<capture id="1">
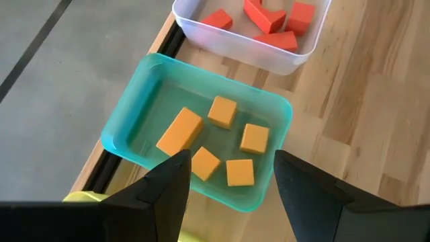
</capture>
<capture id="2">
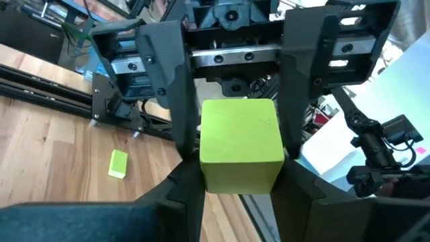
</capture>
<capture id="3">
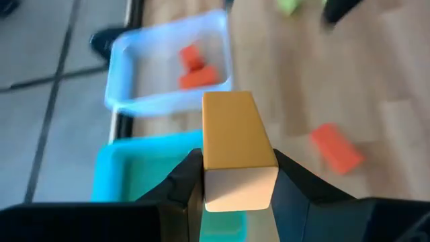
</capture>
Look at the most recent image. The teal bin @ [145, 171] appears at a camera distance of three hundred twenty-eight millimetres.
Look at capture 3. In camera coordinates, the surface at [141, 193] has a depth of three hundred seventeen millimetres.
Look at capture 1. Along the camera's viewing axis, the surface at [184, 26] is two hundred ninety millimetres out.
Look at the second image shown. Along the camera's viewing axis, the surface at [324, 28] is one hundred twenty-five millimetres out.
